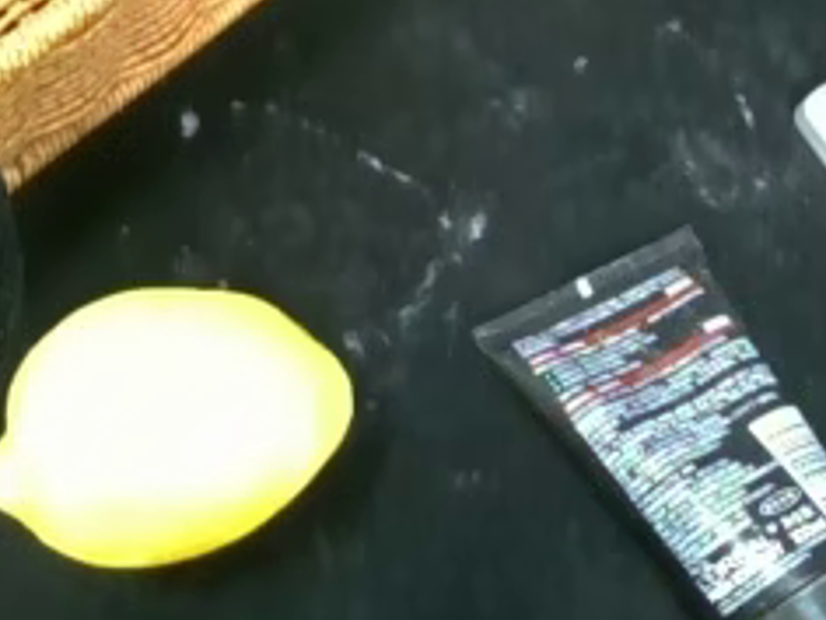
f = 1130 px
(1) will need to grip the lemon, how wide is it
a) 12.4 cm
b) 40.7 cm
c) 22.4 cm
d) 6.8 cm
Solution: d) 6.8 cm
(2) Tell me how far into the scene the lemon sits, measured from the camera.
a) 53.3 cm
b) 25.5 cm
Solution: b) 25.5 cm
